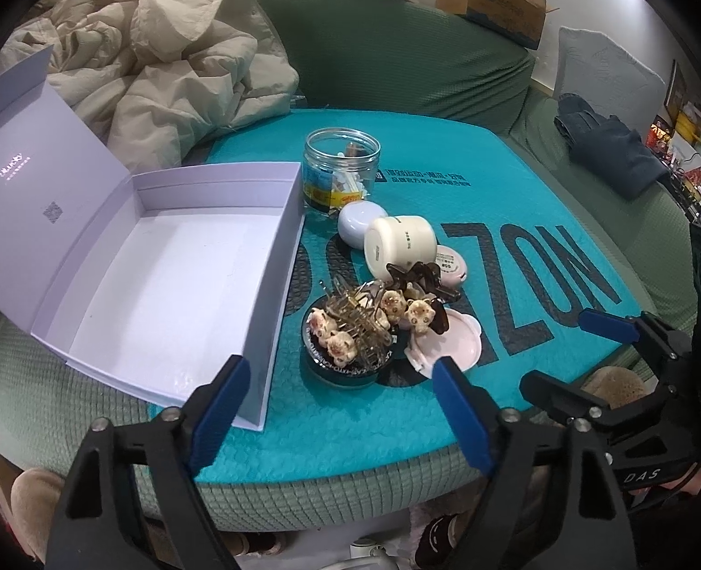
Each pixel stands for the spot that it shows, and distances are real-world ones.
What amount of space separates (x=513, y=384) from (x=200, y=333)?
25.8 cm

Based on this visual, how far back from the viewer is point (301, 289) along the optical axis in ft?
0.747

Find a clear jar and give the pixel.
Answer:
(342, 172)

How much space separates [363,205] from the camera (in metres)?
0.255

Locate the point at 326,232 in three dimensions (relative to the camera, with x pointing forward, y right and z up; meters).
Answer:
(0.275, -0.025, 0.053)

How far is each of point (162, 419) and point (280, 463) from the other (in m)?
0.108

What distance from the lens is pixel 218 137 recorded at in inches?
15.72

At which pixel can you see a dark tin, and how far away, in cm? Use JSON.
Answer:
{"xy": [341, 377], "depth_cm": 16.0}

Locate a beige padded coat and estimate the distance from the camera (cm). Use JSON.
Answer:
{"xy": [170, 79], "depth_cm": 24.6}

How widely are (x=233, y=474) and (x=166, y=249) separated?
0.219 meters

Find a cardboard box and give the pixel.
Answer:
(503, 11)

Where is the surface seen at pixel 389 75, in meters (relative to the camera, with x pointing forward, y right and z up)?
(0.509, 0.097, 0.493)

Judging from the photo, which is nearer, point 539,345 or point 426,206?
point 539,345

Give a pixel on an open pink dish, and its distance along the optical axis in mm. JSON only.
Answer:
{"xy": [445, 347], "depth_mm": 192}

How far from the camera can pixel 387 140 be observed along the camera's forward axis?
1.443ft

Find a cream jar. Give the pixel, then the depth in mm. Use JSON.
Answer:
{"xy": [400, 244], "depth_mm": 199}

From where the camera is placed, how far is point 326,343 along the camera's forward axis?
159 millimetres

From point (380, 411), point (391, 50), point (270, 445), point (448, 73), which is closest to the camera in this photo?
point (270, 445)

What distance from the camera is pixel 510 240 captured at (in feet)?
1.022

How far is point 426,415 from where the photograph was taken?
0.570 ft

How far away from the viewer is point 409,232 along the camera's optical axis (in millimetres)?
202

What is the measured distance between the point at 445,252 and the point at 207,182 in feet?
0.833

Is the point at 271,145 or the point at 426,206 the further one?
the point at 271,145
